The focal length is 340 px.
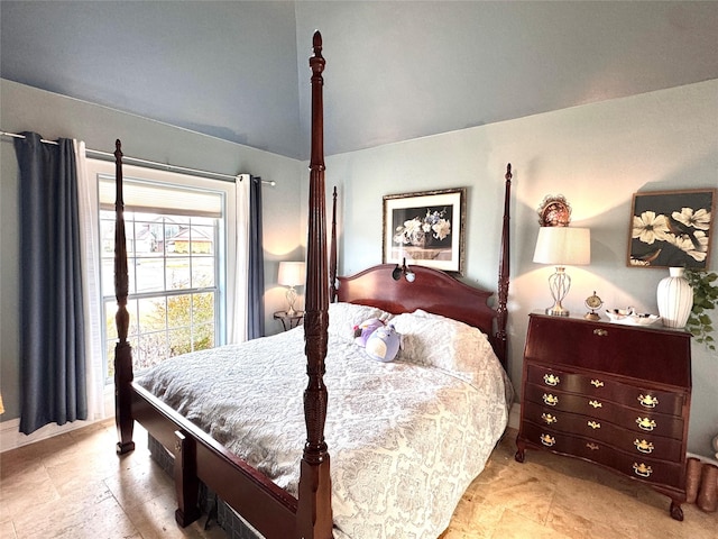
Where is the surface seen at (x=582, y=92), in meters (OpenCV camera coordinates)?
(1.58, -1.25, 2.41)

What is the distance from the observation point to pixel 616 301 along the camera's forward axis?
2418mm

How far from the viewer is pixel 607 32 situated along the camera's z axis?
6.72 feet

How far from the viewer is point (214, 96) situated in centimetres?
299

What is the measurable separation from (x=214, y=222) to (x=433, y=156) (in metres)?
2.34

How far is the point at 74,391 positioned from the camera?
2.60 metres

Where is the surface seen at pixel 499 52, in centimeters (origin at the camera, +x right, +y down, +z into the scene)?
(97, -150, 236)

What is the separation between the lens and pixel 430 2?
2.21 meters

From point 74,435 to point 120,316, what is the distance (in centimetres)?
114

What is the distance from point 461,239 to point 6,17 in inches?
135

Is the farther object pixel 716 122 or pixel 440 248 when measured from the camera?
pixel 440 248

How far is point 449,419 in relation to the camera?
1.81 metres

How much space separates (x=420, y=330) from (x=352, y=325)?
0.70 m

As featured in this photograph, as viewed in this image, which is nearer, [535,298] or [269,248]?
[535,298]

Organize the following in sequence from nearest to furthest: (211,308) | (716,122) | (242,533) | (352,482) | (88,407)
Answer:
1. (352,482)
2. (242,533)
3. (716,122)
4. (88,407)
5. (211,308)

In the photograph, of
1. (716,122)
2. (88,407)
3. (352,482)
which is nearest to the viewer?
(352,482)

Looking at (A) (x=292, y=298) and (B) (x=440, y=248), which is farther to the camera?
(A) (x=292, y=298)

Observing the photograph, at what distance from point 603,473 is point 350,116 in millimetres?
3506

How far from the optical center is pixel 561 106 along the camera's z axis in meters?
2.54

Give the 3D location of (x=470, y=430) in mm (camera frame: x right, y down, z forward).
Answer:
(633, 913, 1936)

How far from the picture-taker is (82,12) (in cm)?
215

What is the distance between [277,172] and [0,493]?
340cm

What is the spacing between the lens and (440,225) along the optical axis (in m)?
3.16
